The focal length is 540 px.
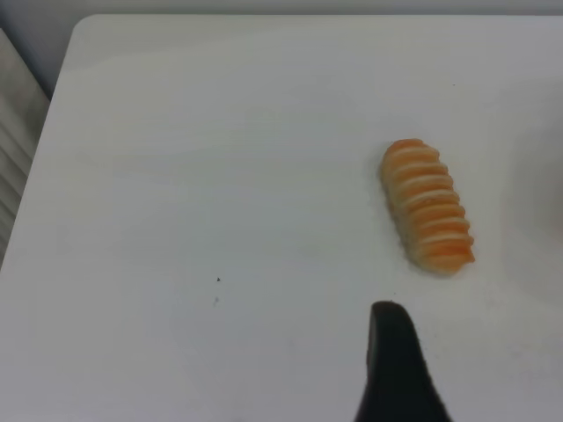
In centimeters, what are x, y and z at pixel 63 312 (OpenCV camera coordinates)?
(-20.5, 8.8, 49.9)

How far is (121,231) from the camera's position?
54.0 cm

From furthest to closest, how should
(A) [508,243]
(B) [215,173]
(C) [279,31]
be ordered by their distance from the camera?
1. (C) [279,31]
2. (B) [215,173]
3. (A) [508,243]

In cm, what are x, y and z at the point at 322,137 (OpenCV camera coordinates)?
(3.8, -8.8, 59.4)

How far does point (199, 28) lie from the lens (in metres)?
0.68

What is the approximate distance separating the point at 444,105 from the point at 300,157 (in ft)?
0.58

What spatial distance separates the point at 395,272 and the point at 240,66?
31.0 cm

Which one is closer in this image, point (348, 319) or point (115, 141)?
point (348, 319)

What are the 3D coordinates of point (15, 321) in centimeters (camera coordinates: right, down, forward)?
(-24.8, 9.5, 49.6)

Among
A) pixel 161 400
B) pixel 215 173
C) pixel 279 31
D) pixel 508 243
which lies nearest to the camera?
pixel 161 400

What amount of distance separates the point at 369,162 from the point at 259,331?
21.7 cm

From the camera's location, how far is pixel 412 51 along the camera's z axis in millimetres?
653

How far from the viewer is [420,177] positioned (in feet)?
1.70

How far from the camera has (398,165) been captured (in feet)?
1.75

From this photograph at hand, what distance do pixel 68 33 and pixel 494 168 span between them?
0.56m

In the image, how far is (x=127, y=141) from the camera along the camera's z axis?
59.3cm

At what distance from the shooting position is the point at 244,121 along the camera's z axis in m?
0.60

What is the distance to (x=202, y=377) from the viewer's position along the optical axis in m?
0.47

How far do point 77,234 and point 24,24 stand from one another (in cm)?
33.9

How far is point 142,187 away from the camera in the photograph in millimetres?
564

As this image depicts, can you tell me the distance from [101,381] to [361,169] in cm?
32.5

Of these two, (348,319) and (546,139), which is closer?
(348,319)
